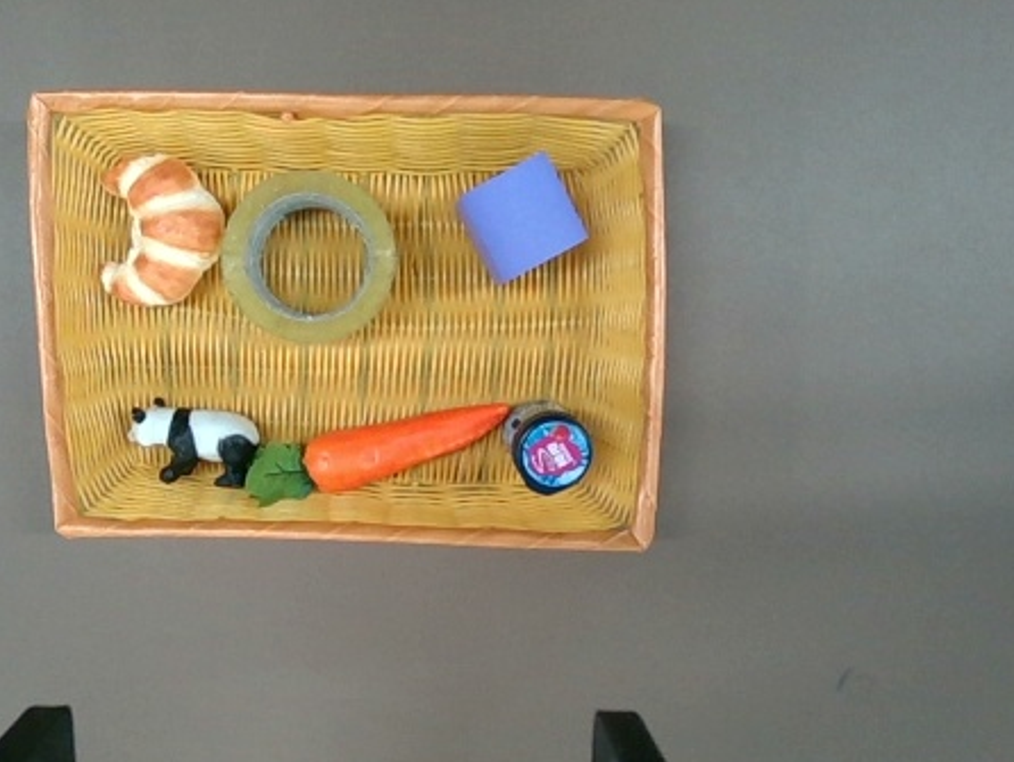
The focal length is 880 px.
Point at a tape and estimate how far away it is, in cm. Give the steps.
Position in the image: (298, 192)
Edges: (221, 257), (394, 257)
Size in pixels = 394 - 221 = 173 px
True size ≈ 11.0 cm
Distance from the camera = focal length × true size / size in pixels = 880 × 11.0 / 173 = 56.0 cm
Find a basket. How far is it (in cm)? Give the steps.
Position in the image: (571, 335)
Edges: (39, 317), (662, 324)
Size in pixels = √((662 - 39)² + (324 - 317)²) = 623 px
True size ≈ 39.5 cm
Distance from the camera = focal length × true size / size in pixels = 880 × 39.5 / 623 = 55.8 cm
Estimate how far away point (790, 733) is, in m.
0.648
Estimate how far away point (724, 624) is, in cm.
63.8
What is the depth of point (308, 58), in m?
0.598
